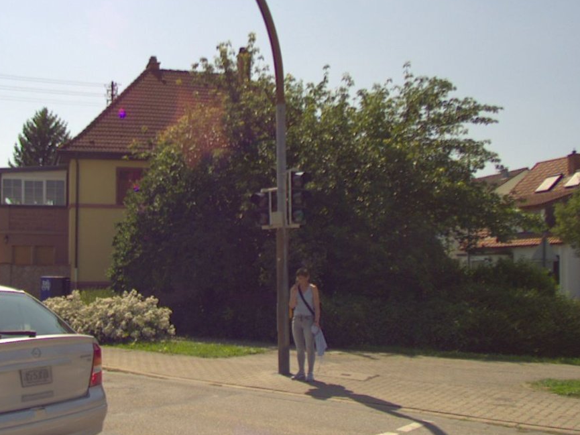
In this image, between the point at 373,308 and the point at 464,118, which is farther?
the point at 464,118

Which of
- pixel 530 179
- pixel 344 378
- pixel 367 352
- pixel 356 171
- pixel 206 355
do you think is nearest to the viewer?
pixel 344 378

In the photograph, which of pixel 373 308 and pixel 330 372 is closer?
pixel 330 372

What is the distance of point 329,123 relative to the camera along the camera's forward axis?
18841mm

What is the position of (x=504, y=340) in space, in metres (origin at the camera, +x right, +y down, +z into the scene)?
(4.50, 2.61, 15.63)

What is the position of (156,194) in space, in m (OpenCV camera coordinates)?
(-4.00, -0.70, 19.92)

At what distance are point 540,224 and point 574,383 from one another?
11.5 meters

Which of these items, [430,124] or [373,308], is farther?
[430,124]

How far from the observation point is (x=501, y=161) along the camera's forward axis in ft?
70.8

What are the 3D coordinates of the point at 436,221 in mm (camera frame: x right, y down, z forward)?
(3951, 146, 20044)

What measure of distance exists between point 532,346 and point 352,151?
6.59 metres

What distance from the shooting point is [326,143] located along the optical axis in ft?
61.9

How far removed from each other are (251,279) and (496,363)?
21.9 feet

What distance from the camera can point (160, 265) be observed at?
58.9 feet

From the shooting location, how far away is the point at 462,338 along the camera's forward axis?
15.7 meters

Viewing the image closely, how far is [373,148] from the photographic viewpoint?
18339 millimetres

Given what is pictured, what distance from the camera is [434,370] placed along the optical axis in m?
11.8

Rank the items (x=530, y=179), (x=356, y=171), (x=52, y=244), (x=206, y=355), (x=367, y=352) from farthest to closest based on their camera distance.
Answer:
(x=530, y=179) → (x=52, y=244) → (x=356, y=171) → (x=367, y=352) → (x=206, y=355)

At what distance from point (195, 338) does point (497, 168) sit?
1020 cm

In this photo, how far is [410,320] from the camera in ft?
53.9

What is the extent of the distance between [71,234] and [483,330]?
53.8 feet

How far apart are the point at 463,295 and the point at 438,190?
2632mm

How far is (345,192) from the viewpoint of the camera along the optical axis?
17805 millimetres
